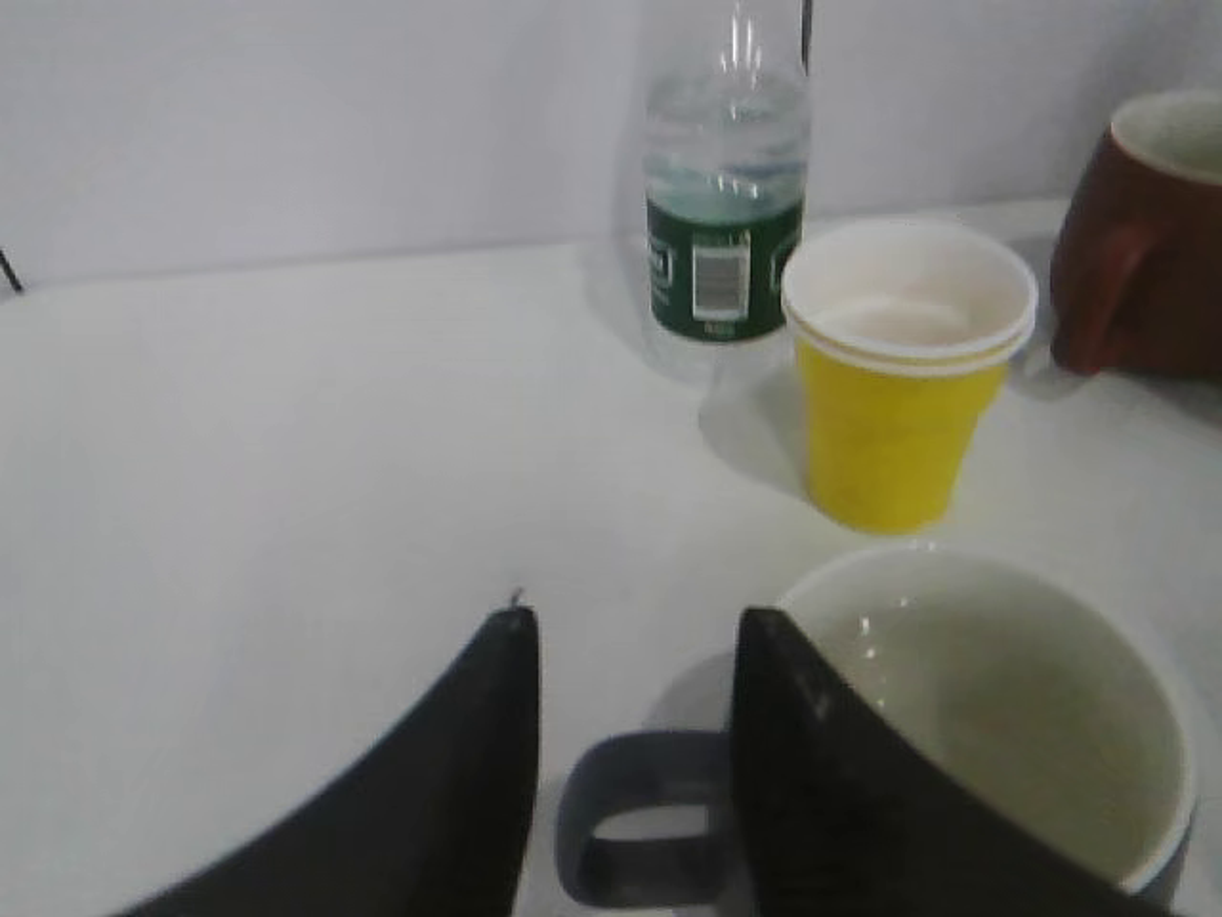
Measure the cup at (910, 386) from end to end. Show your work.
Physical size ≈ 10.0 cm
Edges: (910, 220), (910, 530)
Apparent size = 530 − 220 = 310 px
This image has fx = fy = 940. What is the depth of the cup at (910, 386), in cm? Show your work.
Depth = focal length × physical size / apparent size = 940 × 10.0 / 310 = 30.3 cm
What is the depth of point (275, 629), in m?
0.294
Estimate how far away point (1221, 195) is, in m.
0.311
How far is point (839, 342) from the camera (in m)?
0.261
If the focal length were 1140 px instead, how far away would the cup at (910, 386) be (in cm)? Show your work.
Depth = focal length × physical size / apparent size = 1140 × 10.0 / 310 = 36.8 cm
